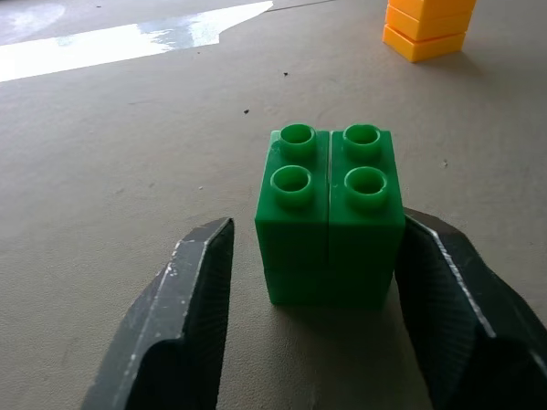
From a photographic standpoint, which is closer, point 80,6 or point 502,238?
point 502,238

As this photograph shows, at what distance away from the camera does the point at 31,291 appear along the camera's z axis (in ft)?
0.37

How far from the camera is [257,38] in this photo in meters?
0.23

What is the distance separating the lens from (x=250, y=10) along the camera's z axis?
273mm

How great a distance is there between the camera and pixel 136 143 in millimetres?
163

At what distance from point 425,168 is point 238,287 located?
82 mm

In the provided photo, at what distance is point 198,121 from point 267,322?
10.6 cm

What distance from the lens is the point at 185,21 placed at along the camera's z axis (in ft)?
0.89

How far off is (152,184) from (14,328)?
0.213ft

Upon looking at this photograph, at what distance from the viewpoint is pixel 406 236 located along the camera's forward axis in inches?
3.58

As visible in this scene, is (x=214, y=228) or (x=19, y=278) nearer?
(x=214, y=228)

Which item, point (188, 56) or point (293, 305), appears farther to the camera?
point (188, 56)

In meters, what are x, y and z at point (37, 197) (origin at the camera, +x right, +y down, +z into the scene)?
(-0.095, -0.003, 0.144)

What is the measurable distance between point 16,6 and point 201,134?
0.30 meters

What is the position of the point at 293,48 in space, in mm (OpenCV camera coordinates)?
(12, -94, 216)

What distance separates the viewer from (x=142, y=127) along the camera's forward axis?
171 millimetres

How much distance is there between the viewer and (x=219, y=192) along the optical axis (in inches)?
5.40

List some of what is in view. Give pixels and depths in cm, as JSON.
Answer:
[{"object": "green cube", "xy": [329, 213], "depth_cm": 8.1}]
